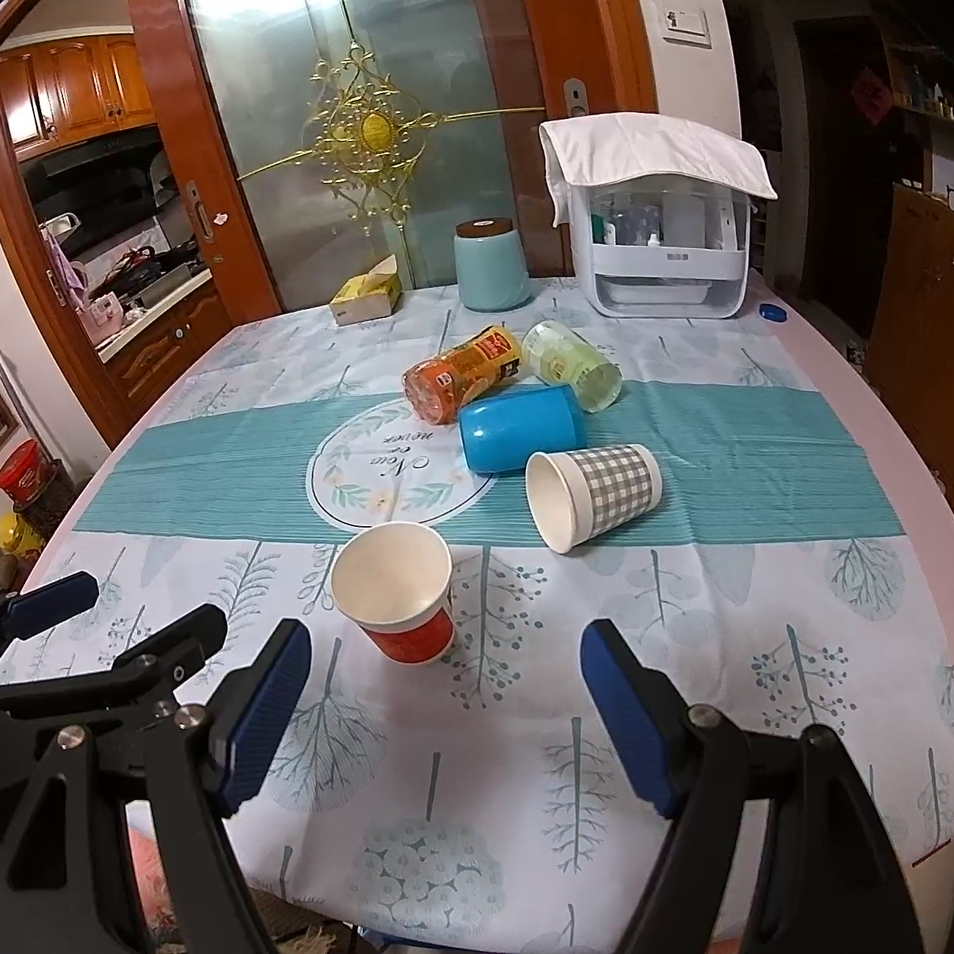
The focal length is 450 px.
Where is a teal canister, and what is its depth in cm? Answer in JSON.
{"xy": [490, 260], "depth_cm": 57.7}
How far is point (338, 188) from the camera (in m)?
0.680
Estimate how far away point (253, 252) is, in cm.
75.9
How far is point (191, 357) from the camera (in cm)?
156.1
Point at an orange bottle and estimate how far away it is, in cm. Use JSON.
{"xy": [458, 376], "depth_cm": 42.9}
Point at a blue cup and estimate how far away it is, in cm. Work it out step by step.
Position in the image: (503, 428)
Edge pixels: (463, 446), (580, 409)
Apparent size = √((580 − 463)² + (446 − 409)²) = 123 px
Physical size ≈ 10.1 cm
Distance = focal length × physical size ÷ apparent size = 450 × 10.1 ÷ 123 = 37.0 cm
